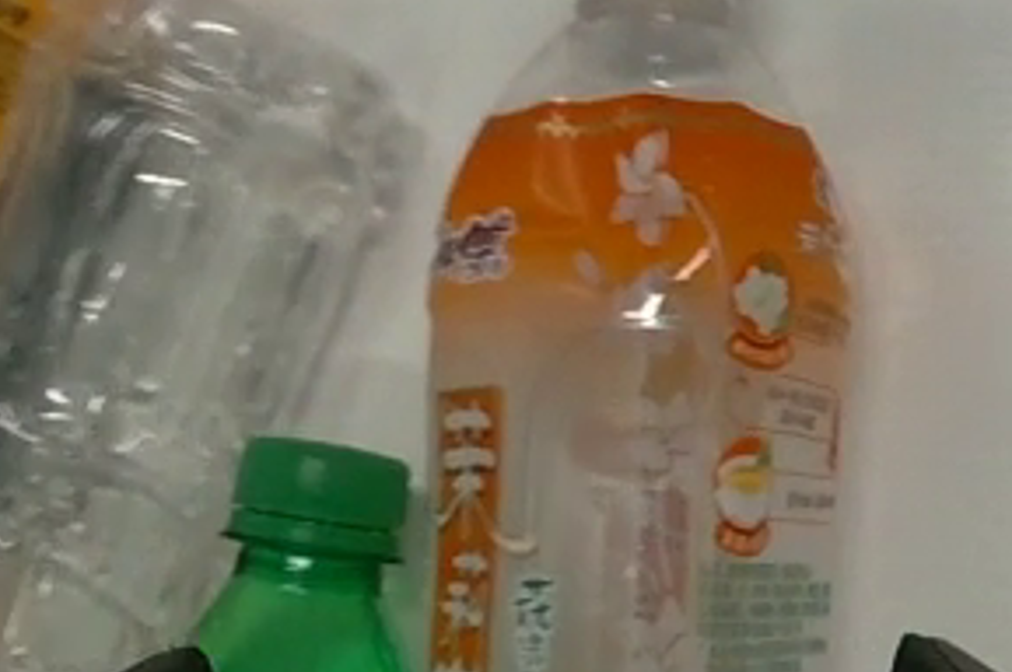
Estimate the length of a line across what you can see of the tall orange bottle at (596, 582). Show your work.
Real size ≈ 5.7 cm
Opposite edges: (436, 574), (831, 596)
Apparent size = sqrt((831 - 436)^2 + (596 - 574)^2) = 396 px
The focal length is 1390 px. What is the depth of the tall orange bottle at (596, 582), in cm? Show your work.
Distance = focal length * real size / apparent size = 1390 * 5.7 / 396 = 20.0 cm
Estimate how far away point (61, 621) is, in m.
0.286
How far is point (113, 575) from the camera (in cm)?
28.3
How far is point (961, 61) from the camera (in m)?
0.226
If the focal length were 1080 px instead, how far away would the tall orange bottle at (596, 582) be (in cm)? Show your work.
Distance = focal length * real size / apparent size = 1080 * 5.7 / 396 = 15.5 cm
